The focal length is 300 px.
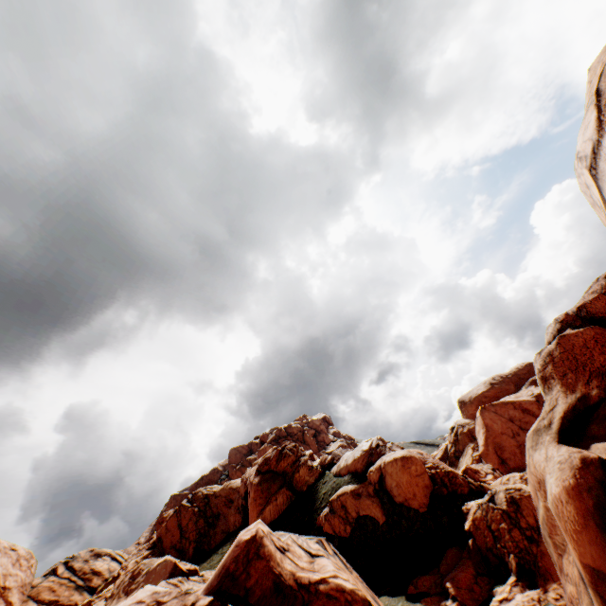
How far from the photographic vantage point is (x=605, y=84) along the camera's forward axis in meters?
7.39

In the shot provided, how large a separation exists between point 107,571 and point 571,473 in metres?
92.5

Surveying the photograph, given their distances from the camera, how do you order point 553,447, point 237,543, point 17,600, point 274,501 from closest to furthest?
point 553,447, point 237,543, point 274,501, point 17,600

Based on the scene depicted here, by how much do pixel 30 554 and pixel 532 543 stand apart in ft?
297

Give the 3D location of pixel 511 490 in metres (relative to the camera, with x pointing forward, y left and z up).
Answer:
(23.56, -16.24, -14.62)

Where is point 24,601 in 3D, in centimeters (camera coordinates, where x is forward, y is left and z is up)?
(5616, 5168, -5537)

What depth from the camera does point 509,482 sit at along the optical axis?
3130cm

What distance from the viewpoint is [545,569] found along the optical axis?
1903 cm

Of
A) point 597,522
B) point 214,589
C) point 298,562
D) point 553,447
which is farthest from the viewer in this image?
point 298,562

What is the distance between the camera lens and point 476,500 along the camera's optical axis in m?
26.0

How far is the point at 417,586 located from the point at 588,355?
2279 cm

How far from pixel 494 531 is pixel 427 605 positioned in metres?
7.04

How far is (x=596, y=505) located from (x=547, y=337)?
10.3 metres

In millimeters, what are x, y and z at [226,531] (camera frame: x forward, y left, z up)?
(53344, 13419, -40258)

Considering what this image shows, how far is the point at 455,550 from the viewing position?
24500mm

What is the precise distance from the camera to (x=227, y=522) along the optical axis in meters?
55.0

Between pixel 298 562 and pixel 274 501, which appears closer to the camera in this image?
pixel 298 562

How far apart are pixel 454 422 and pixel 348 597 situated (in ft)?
229

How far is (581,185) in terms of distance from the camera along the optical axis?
8734 millimetres

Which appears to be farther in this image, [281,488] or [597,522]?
[281,488]

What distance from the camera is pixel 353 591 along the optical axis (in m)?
12.9

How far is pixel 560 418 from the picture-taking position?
10828 mm

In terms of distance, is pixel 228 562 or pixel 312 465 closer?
pixel 228 562
